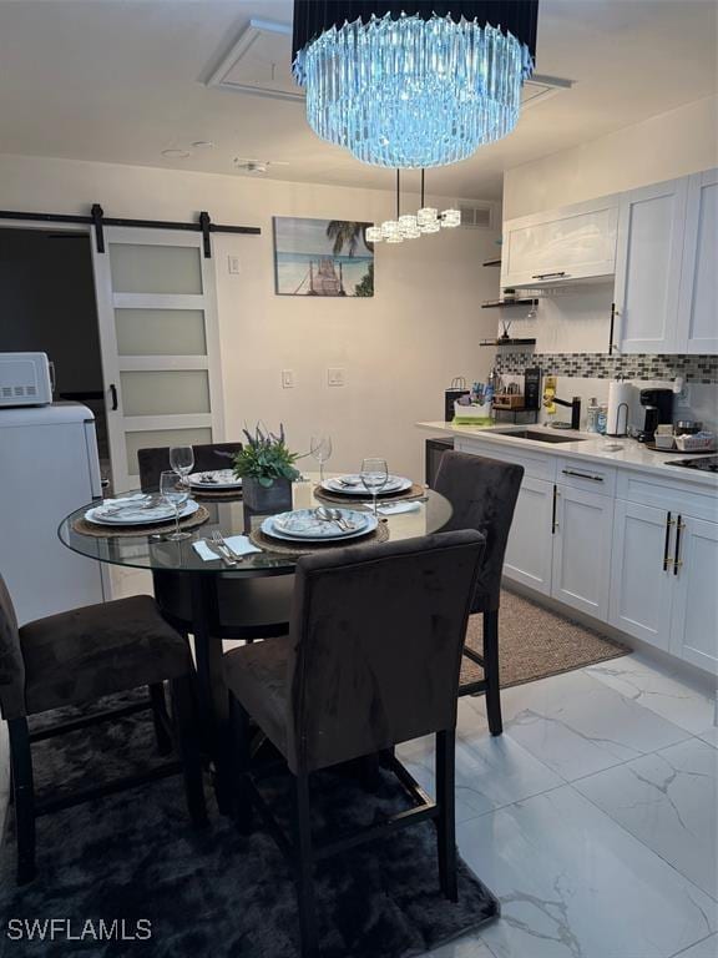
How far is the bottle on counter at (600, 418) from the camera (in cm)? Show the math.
Edges: (600, 405), (600, 434)
True size ≈ 16.2 cm
Size in the image = 434 − 405 = 29 px
Focal length ≈ 640 px
Depth = focal length × true size ÷ size in the image = 640 × 16.2 ÷ 29 = 357.5 cm
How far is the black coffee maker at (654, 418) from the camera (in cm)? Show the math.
Edges: (651, 387), (651, 441)
True size ≈ 27.2 cm
Size in the image = 441 − 387 = 54 px
Depth = focal length × true size ÷ size in the image = 640 × 27.2 ÷ 54 = 322.4 cm
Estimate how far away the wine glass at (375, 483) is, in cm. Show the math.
Edges: (383, 460), (374, 515)
True size ≈ 17.9 cm
Size in the image = √((383 − 374)² + (515 − 460)²) = 56 px
Depth = focal length × true size ÷ size in the image = 640 × 17.9 ÷ 56 = 204.6 cm
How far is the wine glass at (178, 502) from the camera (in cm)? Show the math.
Edges: (162, 472), (179, 538)
True size ≈ 21.0 cm
Size in the image = √((179 − 162)² + (538 − 472)²) = 68 px
Depth = focal length × true size ÷ size in the image = 640 × 21.0 ÷ 68 = 197.6 cm
